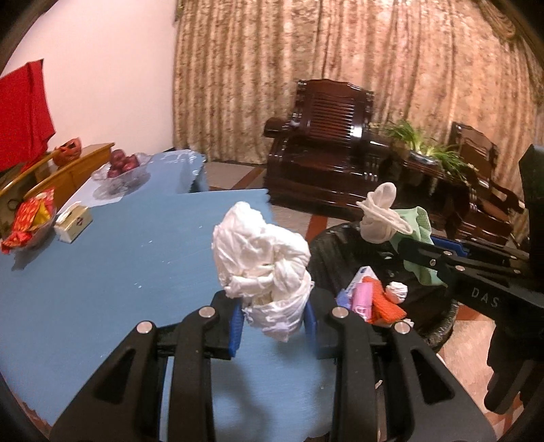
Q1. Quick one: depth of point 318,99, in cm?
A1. 164.6 centimeters

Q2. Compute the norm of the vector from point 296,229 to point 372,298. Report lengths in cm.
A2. 96.3 centimeters

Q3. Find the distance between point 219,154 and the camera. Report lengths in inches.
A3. 93.4 inches

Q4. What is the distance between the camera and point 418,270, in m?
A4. 0.140 meters

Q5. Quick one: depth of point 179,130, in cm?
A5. 231.1 centimeters

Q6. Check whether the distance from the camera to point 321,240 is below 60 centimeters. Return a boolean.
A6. true

